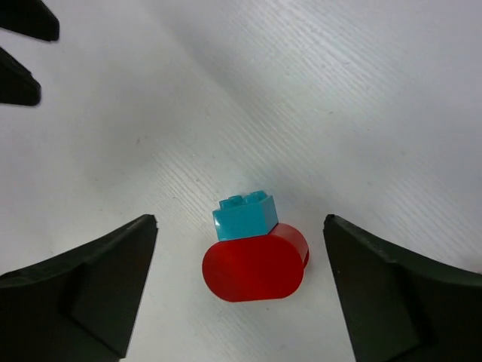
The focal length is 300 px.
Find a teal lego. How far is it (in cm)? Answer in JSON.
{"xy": [242, 216], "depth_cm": 17.3}
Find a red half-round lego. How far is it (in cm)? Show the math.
Location: (257, 268)
Endpoints: (206, 283), (308, 252)
Size in pixels = sqrt((308 - 206)**2 + (283 - 252)**2) = 107 px
Real size ~ 6.6 cm
Distance from the camera = focal length * real size / size in pixels = 300 * 6.6 / 107 = 18.5 cm
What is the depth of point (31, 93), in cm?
12.4
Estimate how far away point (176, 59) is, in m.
0.214
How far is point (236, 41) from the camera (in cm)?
19.9
